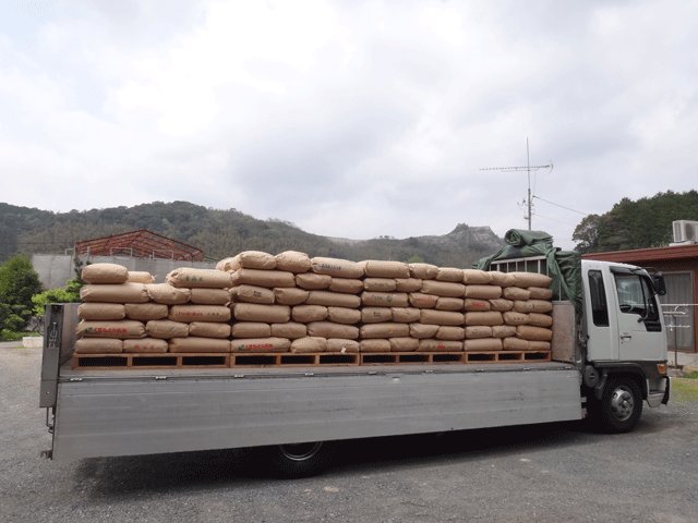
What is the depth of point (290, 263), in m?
5.207
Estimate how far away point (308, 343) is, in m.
5.172
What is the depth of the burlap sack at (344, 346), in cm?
532.0
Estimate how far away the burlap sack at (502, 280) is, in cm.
633.2
